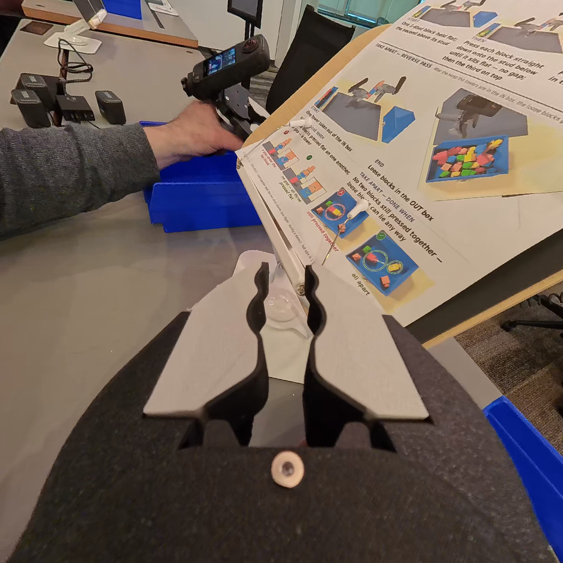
What is the distance between the camera and the point at 197,249, in millimetres? Tell me briefly.
Answer:
Around 457 mm.
What is the distance between the camera and the point at 518,72, in millimetres? Tell me briefly.
Answer:
Around 201 mm.
What is the distance between the camera and the tilted instruction board located at 447,145, in millimetres? Tell me briefly.
Answer:
Around 207 mm.
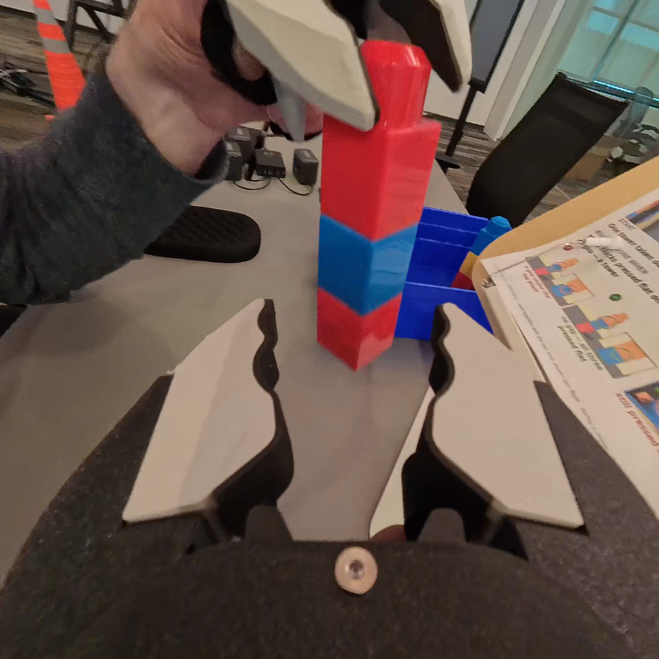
What is the distance between the camera and the instruction board located at 653,322, in millimetres? Tell me briefly.
Answer:
Around 195 mm.
What is the distance between the camera and the point at 220,503, in millimetres? Tell me briefly.
Answer:
Around 63 mm.
What is the distance between the camera and the red block located at 356,331, in millimetres? Tell me briefly.
Answer:
Around 164 mm.
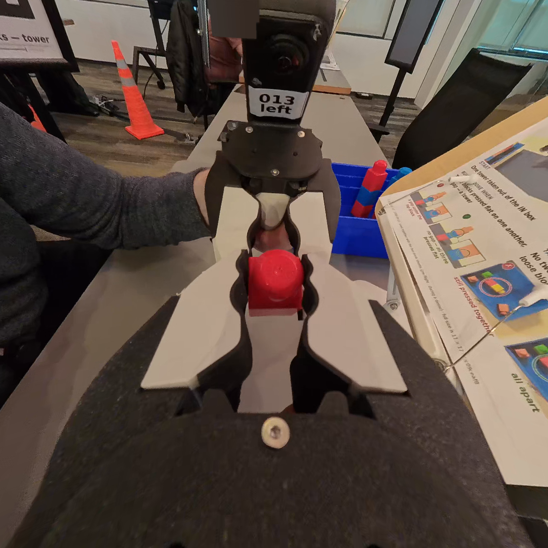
What is the distance between the camera and the tilted instruction board located at 474,267, in millimetres? Tell me briefly.
Answer:
Around 199 mm.
What is the distance between the camera and the point at 469,48, in millimetres? Tell me briefly.
Answer:
Around 3545 mm.
What is the distance between the camera and the point at 44,116, in millimetres? Tell me briefly.
Answer:
Around 601 mm.
